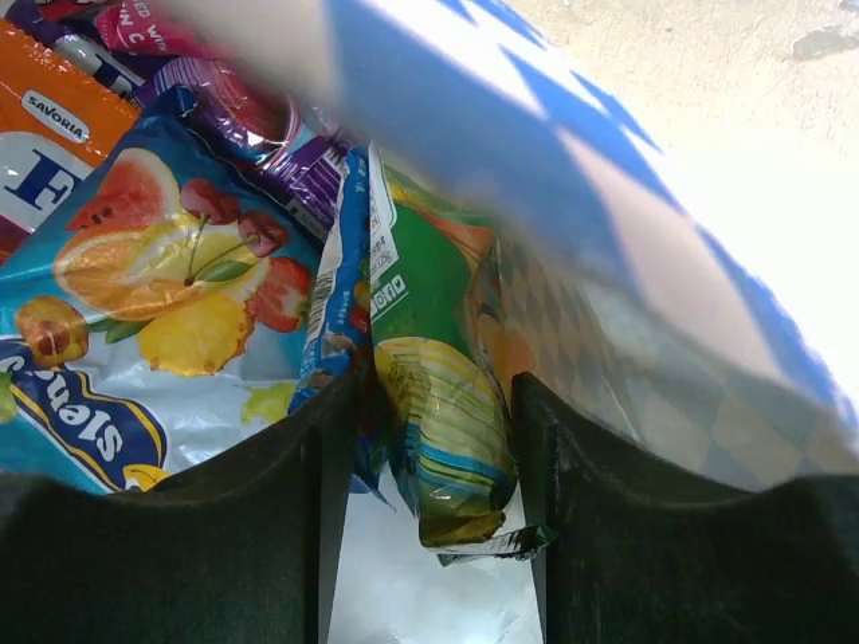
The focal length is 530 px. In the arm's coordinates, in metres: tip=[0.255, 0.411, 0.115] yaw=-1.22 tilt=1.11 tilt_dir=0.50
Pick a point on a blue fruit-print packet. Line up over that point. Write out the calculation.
Blue fruit-print packet: pixel (149, 310)
Spot straight below the gripper: (434, 385)
Gap right in the picture ≈ -0.109 m
Gap up in the picture ≈ 0.030 m
Picture right, in the arm's axes = (cos(yaw), sin(yaw)) = (cos(-1.22), sin(-1.22)) = (0.344, -0.939)
Picture up, in the arm's axes = (-sin(yaw), cos(yaw)) = (0.939, 0.344)
Move = gap right × picture right + gap up × picture up = -0.109 × (0.344, -0.939) + 0.030 × (0.939, 0.344) = (-0.009, 0.113) m
New position = tip + move = (0.255, 0.411) + (-0.009, 0.113) = (0.246, 0.524) m
Length of the move = √((-0.009)² + 0.113²) = 0.113 m
Lined up before the move (within 0.02 m)? 0.113 ≥ 0.02, so no
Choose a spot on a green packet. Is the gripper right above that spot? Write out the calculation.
Green packet: pixel (430, 294)
Spot straight below the gripper: (434, 385)
Gap right in the picture ≈ 0.005 m
Gap up in the picture ≈ 0.022 m
Picture right, in the arm's axes = (cos(yaw), sin(yaw)) = (cos(-1.22), sin(-1.22)) = (0.344, -0.939)
Picture up, in the arm's axes = (-sin(yaw), cos(yaw)) = (0.939, 0.344)
Move = gap right × picture right + gap up × picture up = 0.005 × (0.344, -0.939) + 0.022 × (0.939, 0.344) = (0.022, 0.003) m
New position = tip + move = (0.255, 0.411) + (0.022, 0.003) = (0.277, 0.414) m
Length of the move = √(0.022² + 0.003²) = 0.022 m
Lined up (within 0.02 m)? 0.022 ≥ 0.02, so no
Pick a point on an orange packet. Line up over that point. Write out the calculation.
Orange packet: pixel (53, 116)
Spot straight below the gripper: (434, 385)
Gap right in the picture ≈ -0.143 m
Gap up in the picture ≈ 0.102 m
Picture right, in the arm's axes = (cos(yaw), sin(yaw)) = (cos(-1.22), sin(-1.22)) = (0.344, -0.939)
Picture up, in the arm's axes = (-sin(yaw), cos(yaw)) = (0.939, 0.344)
Move = gap right × picture right + gap up × picture up = -0.143 × (0.344, -0.939) + 0.102 × (0.939, 0.344) = (0.047, 0.169) m
New position = tip + move = (0.255, 0.411) + (0.047, 0.169) = (0.302, 0.580) m
Length of the move = √(0.047² + 0.169²) = 0.175 m
Lined up before the move (within 0.02 m)? 0.175 ≥ 0.02, so no
